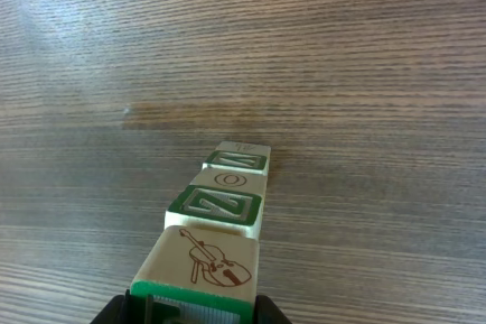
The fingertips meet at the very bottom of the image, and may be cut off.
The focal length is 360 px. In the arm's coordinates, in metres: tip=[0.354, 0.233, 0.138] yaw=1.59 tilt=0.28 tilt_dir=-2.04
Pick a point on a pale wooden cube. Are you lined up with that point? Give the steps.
Pale wooden cube: at (242, 157)
Where the gripper would land: (191, 313)
Offset right in the image ≈ -0.002 m
Offset up in the image ≈ 0.016 m
Image right, in the arm's axes = (cos(yaw), sin(yaw)) = (cos(1.59), sin(1.59)) = (-0.019, 1.000)
Image up, in the arm's axes = (-sin(yaw), cos(yaw)) = (-1.000, -0.019)
Move = offset right × image right + offset up × image up = -0.002 × (-0.019, 1.000) + 0.016 × (-1.000, -0.019) = (-0.016, -0.002) m
Target = tip + move = (0.354, 0.233) + (-0.016, -0.002) = (0.338, 0.231) m
Distance to move = √((-0.016)² + (-0.002)²) = 0.016 m
Lined up (within 0.02 m)? 0.016 < 0.02, so yes
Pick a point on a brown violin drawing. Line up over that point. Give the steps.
Brown violin drawing: at (224, 274)
Where the gripper would land: (191, 313)
Offset right in the image ≈ 0.007 m
Offset up in the image ≈ 0.011 m
Image right, in the arm's axes = (cos(yaw), sin(yaw)) = (cos(1.59), sin(1.59)) = (-0.019, 1.000)
Image up, in the arm's axes = (-sin(yaw), cos(yaw)) = (-1.000, -0.019)
Move = offset right × image right + offset up × image up = 0.007 × (-0.019, 1.000) + 0.011 × (-1.000, -0.019) = (-0.011, 0.007) m
Target = tip + move = (0.354, 0.233) + (-0.011, 0.007) = (0.343, 0.240) m
Distance to move = √((-0.011)² + 0.007²) = 0.013 m
Already lined up (within 0.02 m)? 0.013 < 0.02, so yes
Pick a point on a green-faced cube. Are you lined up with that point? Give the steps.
Green-faced cube: at (197, 276)
Where the gripper would land: (191, 313)
Offset right in the image ≈ 0.001 m
Offset up in the image ≈ 0.011 m
Image right, in the arm's axes = (cos(yaw), sin(yaw)) = (cos(1.59), sin(1.59)) = (-0.019, 1.000)
Image up, in the arm's axes = (-sin(yaw), cos(yaw)) = (-1.000, -0.019)
Move = offset right × image right + offset up × image up = 0.001 × (-0.019, 1.000) + 0.011 × (-1.000, -0.019) = (-0.011, 0.001) m
Target = tip + move = (0.354, 0.233) + (-0.011, 0.001) = (0.343, 0.234) m
Distance to move = √((-0.011)² + 0.001²) = 0.011 m
Lined up (within 0.02 m)? 0.011 < 0.02, so yes
